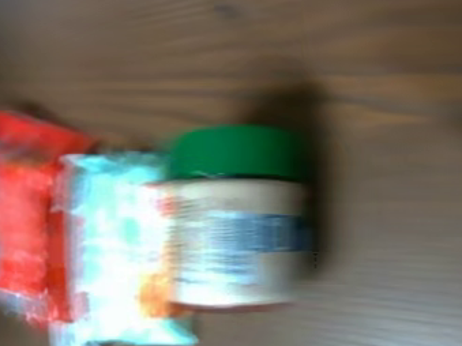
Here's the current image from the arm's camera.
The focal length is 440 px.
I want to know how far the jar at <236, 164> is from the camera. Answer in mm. Approximately 200 mm.
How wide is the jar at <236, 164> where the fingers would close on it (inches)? roughly 2.4 in
